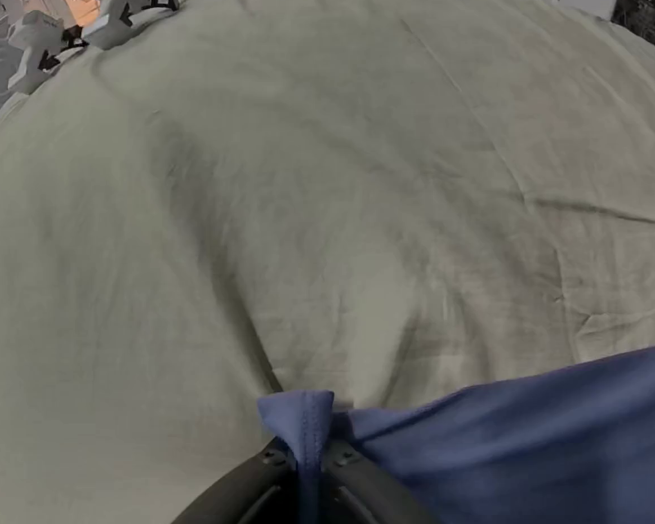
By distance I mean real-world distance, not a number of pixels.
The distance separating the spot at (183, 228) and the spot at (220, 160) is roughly 44 mm.
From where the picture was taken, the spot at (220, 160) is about 155 mm away.
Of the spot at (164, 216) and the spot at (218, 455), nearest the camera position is the spot at (218, 455).
